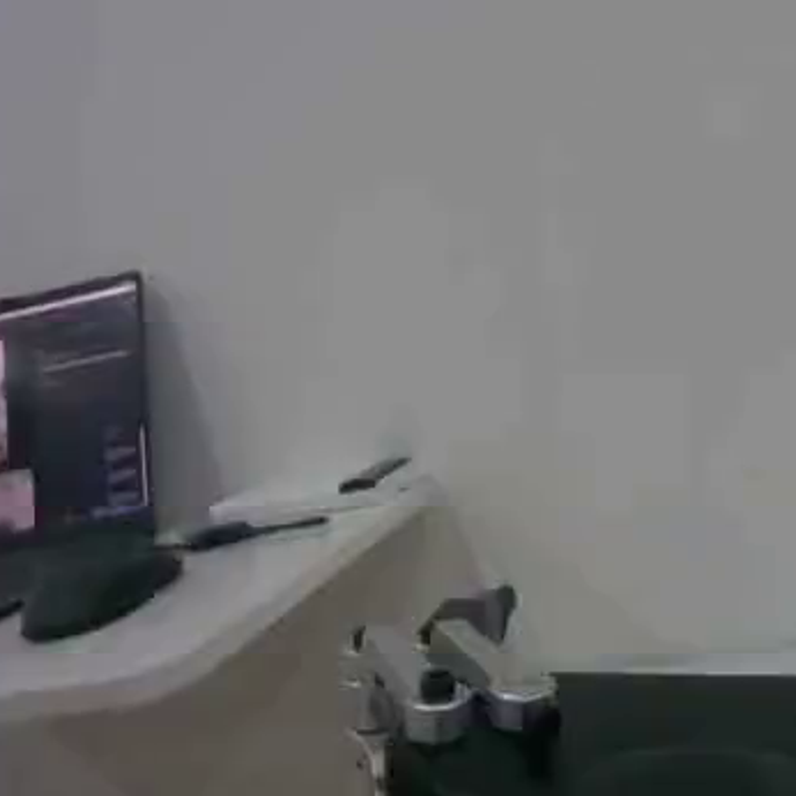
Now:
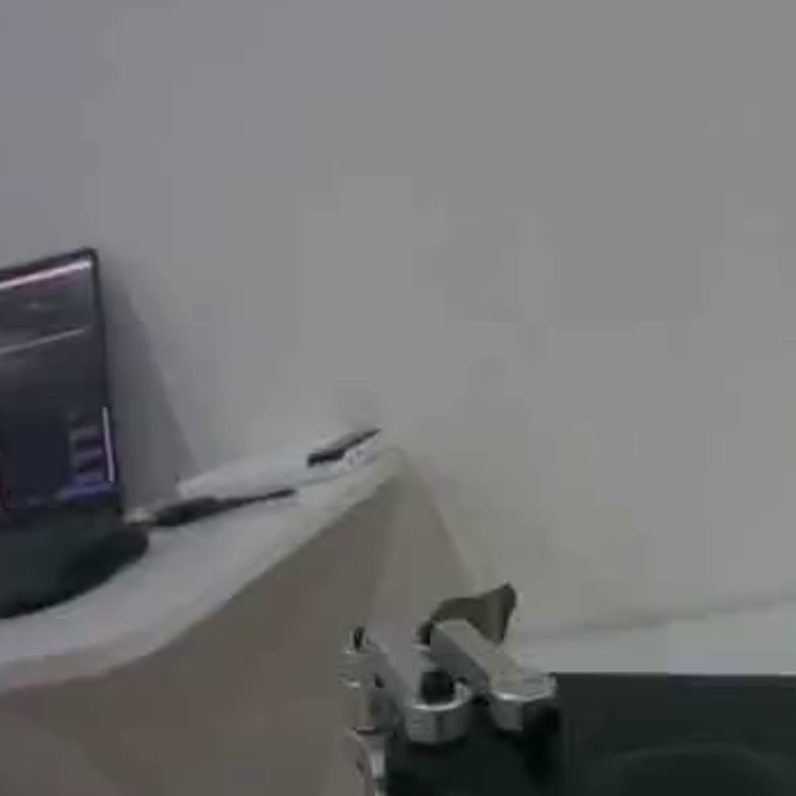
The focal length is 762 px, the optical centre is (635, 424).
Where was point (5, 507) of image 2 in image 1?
[41, 524]
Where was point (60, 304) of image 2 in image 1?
[105, 325]
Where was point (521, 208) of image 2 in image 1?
[560, 242]
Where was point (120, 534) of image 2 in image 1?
[154, 561]
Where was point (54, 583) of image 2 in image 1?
[89, 607]
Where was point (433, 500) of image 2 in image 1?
[462, 530]
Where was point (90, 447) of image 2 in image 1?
[126, 467]
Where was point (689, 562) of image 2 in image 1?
[718, 602]
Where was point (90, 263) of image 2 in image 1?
[135, 285]
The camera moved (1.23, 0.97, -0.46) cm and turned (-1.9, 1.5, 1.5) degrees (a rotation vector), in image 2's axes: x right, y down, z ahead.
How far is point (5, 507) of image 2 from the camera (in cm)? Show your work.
In image 1: (41, 524)
Lens distortion: small
Corrected for the turn = (41, 524) rotated by (1.9, -1.5, -1.5) degrees = (13, 516)
Parallax in y = 516 - 507 = 9 px, too small to triangulate
Estimated depth ≈ 70.1 cm
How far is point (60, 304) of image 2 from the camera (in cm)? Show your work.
In image 1: (105, 325)
Lens distortion: small
Corrected for the turn = (105, 325) rotated by (1.9, -1.5, -1.5) degrees = (69, 312)
Parallax in x = 69 - 60 = 9 px, too small to triangulate
Estimated depth ≈ 70.7 cm
